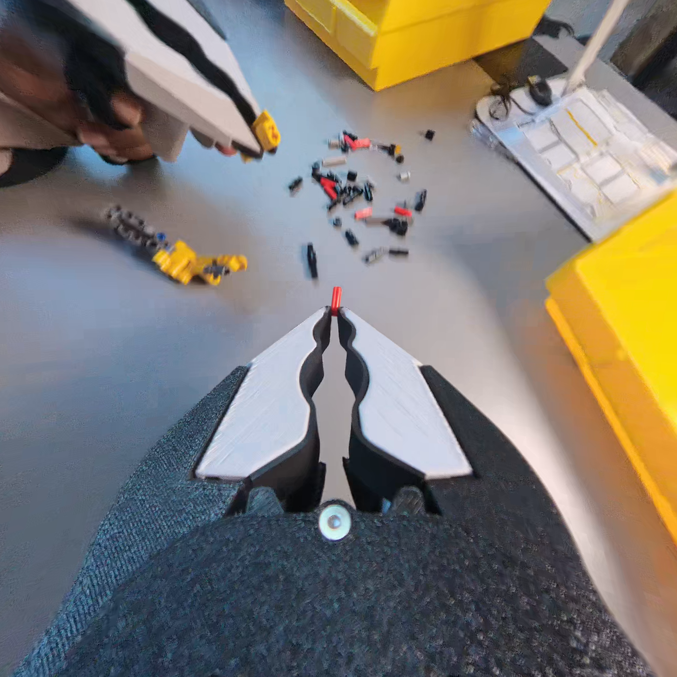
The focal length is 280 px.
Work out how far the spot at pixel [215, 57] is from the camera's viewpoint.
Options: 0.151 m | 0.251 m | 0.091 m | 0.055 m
0.151 m
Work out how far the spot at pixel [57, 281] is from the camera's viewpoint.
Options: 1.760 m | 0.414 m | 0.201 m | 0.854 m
0.201 m
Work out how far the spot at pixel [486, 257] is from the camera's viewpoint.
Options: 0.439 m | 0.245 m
0.245 m
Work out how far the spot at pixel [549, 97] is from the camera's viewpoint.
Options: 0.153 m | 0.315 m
0.315 m
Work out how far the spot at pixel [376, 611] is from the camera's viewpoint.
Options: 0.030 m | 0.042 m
0.042 m
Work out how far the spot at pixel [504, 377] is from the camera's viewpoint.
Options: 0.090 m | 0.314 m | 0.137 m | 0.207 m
0.207 m
